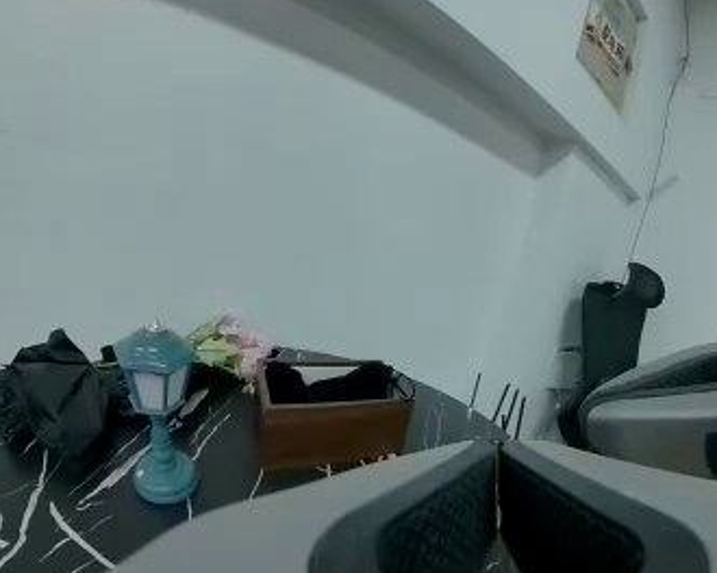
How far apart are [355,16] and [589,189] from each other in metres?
0.964

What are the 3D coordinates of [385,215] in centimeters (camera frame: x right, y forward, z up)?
(6.0, 78.6, 16.8)

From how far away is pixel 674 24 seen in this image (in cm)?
84.5

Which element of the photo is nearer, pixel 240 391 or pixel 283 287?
pixel 240 391

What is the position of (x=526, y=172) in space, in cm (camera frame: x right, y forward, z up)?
(52.5, 93.5, 38.4)

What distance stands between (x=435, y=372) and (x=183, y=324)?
702 millimetres

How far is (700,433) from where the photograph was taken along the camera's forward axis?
0.207 feet

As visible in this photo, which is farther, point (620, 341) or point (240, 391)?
point (620, 341)

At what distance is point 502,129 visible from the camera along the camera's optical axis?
0.841m

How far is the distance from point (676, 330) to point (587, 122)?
100.1cm

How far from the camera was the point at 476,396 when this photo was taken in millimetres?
1092

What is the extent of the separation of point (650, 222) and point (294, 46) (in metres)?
1.525

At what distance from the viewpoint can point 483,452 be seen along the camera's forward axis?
0.090 metres

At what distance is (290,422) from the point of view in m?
0.395

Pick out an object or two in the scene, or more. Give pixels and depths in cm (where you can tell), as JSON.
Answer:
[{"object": "black bag", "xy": [51, 385]}, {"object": "brown box", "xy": [333, 413], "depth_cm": 41.0}, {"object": "blue lamp", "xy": [159, 411]}]

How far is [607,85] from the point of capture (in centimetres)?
82.9

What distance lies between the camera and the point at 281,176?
2.192 ft

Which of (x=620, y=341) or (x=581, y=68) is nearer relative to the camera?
(x=581, y=68)
